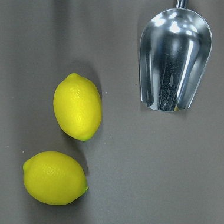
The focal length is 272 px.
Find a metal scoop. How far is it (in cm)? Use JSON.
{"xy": [175, 58], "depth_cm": 37.7}
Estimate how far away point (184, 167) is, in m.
0.413
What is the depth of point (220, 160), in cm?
41.3
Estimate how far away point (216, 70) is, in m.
0.408
